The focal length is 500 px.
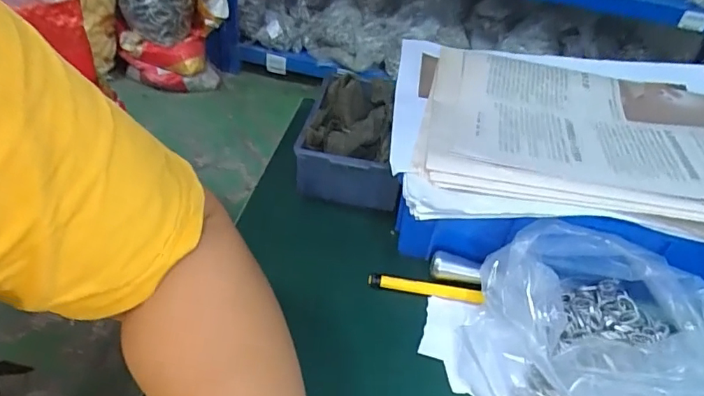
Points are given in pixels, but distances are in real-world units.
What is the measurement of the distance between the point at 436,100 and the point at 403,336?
19.0 cm

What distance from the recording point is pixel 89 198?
0.701 ft

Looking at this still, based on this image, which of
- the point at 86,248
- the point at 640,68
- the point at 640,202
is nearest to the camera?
the point at 86,248

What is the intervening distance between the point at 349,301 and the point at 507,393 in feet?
0.410

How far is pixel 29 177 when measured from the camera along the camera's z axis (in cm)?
19.0

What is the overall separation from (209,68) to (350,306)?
228.2 centimetres

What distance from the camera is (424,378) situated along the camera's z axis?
332mm

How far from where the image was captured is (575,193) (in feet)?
1.020

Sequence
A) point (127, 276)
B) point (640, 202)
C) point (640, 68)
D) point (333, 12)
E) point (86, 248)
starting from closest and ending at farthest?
point (86, 248)
point (127, 276)
point (640, 202)
point (640, 68)
point (333, 12)

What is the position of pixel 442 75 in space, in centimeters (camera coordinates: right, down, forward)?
(7.9, -10.6, 42.7)

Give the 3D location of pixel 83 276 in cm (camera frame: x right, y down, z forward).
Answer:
(-11.4, 3.3, 22.0)

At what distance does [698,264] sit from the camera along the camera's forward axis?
345 millimetres

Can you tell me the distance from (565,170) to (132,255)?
0.262m

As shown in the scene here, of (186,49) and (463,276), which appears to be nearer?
(463,276)

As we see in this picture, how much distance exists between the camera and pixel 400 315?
0.363 metres

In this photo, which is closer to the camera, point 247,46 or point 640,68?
point 640,68

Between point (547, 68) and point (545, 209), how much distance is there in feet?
0.603

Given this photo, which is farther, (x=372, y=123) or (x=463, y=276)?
(x=372, y=123)

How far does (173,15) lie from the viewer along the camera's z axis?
2436mm

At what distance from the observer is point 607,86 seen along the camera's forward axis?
42.1 cm

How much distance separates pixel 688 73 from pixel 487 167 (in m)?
0.270

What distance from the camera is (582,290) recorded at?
1.157 feet

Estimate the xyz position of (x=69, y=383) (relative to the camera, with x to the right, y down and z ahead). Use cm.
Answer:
(-54.7, 36.2, 100.8)
